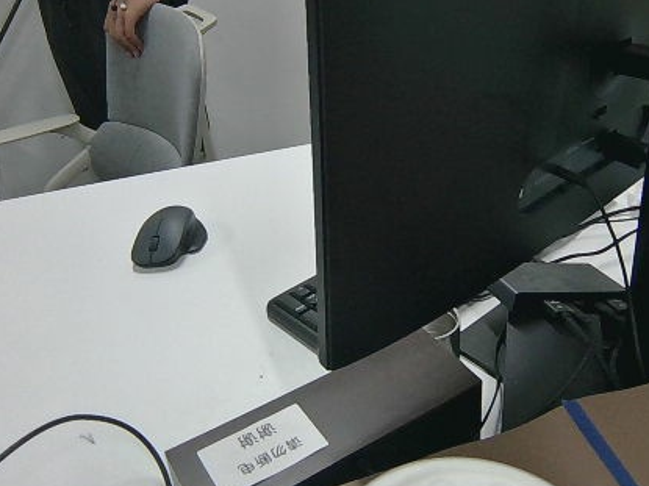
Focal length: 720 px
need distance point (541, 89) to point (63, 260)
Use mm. 616
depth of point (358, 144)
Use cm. 39.9
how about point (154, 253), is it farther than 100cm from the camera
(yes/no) no
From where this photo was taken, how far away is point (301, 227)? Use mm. 896
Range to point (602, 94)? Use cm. 53.1
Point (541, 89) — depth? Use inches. 18.8
